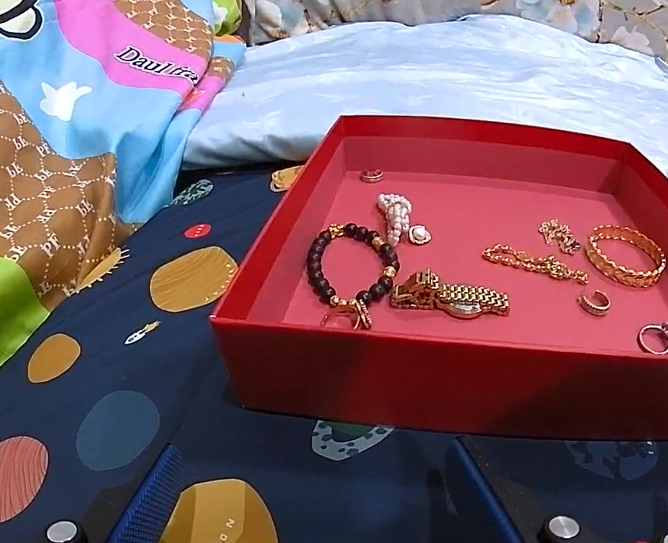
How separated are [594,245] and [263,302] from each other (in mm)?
199

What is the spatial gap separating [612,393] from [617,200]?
0.248m

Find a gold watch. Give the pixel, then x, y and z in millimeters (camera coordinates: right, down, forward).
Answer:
[455,297], at (59, 11, 200)

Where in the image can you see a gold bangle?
(627, 255)

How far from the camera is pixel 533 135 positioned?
29.8cm

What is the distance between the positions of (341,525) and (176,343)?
123 mm

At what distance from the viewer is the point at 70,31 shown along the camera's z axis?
14.82 inches

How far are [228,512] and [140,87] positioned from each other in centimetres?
43.5

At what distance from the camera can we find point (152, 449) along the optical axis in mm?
149

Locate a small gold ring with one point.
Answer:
(593, 302)

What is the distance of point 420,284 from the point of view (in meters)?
0.198

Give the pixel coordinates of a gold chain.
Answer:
(525,263)

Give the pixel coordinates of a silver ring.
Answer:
(657, 336)

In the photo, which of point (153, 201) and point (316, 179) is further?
point (153, 201)

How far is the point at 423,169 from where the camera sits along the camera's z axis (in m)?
0.333

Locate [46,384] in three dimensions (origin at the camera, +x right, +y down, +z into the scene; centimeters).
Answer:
(-15.2, 5.5, 18.3)

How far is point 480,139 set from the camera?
31.1 cm

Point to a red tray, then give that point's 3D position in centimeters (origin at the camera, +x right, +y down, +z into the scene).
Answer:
(504, 387), at (5.6, 3.6, 12.6)

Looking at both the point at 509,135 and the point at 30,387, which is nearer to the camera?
the point at 30,387

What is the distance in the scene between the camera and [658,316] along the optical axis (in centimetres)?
18.8

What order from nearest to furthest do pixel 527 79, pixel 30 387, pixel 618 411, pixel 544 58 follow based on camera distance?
pixel 618 411 → pixel 30 387 → pixel 527 79 → pixel 544 58

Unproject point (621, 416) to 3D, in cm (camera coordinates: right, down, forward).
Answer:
(10.6, 4.8, 12.3)

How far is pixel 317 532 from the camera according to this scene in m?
0.119
